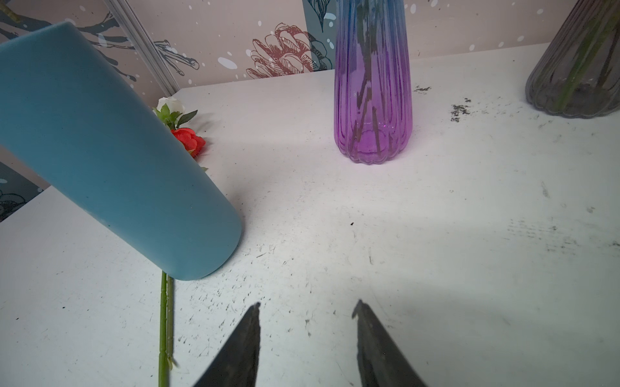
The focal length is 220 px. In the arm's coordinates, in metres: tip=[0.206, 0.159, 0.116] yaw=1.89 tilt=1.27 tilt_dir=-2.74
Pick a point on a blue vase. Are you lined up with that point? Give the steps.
Blue vase: pixel (110, 160)
Going straight down, the gripper lands at: (341, 362)
Gap right in the image ≈ -0.130 m
Gap up in the image ≈ 0.090 m
Image right, in the arm's axes = (cos(yaw), sin(yaw)) = (cos(1.89), sin(1.89)) = (-0.314, 0.949)
Image up, in the arm's axes = (-sin(yaw), cos(yaw)) = (-0.949, -0.314)
Move = gap right × image right + gap up × image up = -0.130 × (-0.314, 0.949) + 0.090 × (-0.949, -0.314) = (-0.045, -0.152) m
Goal = tip + move = (0.206, 0.159) + (-0.045, -0.152) = (0.161, 0.007) m
Distance to move = √((-0.045)² + (-0.152)²) = 0.159 m
Lined up (within 0.02 m)? 0.159 ≥ 0.02, so no
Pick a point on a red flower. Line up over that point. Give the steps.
Red flower: pixel (190, 140)
Going straight down, the gripper lands at: (341, 362)
Gap right in the image ≈ -0.236 m
Gap up in the image ≈ 0.312 m
Image right, in the arm's axes = (cos(yaw), sin(yaw)) = (cos(1.89), sin(1.89)) = (-0.314, 0.949)
Image up, in the arm's axes = (-sin(yaw), cos(yaw)) = (-0.949, -0.314)
Move = gap right × image right + gap up × image up = -0.236 × (-0.314, 0.949) + 0.312 × (-0.949, -0.314) = (-0.222, -0.322) m
Goal = tip + move = (0.206, 0.159) + (-0.222, -0.322) = (-0.016, -0.163) m
Distance to move = √((-0.222)² + (-0.322)²) = 0.391 m
Already lined up (within 0.02 m)? 0.391 ≥ 0.02, so no
